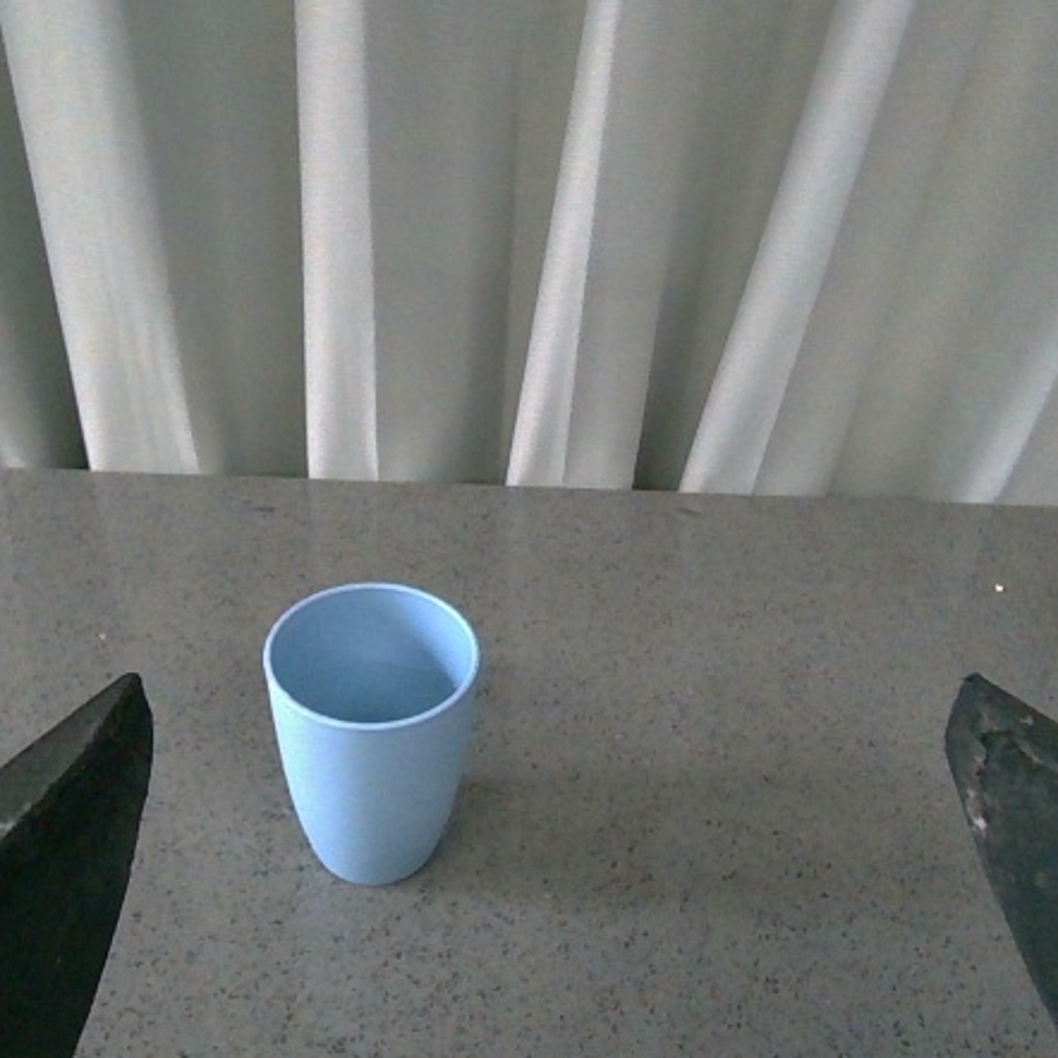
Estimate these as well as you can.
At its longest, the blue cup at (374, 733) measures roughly 118 millimetres.
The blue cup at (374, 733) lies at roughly 314 millimetres from the camera.
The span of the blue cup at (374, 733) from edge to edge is 71 millimetres.
